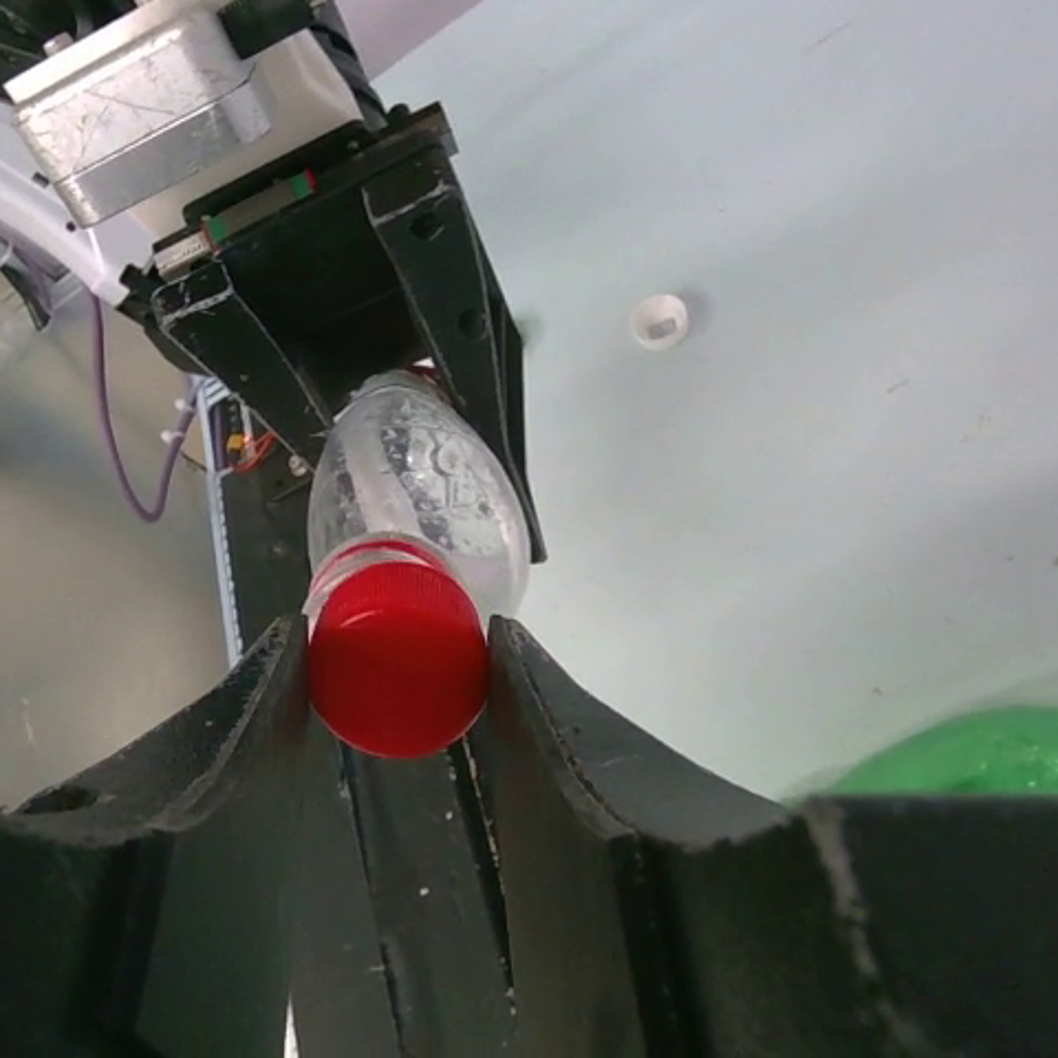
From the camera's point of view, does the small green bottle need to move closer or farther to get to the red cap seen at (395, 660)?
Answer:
closer
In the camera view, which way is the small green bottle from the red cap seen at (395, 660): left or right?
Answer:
right
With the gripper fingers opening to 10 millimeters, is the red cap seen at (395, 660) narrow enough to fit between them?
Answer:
No.
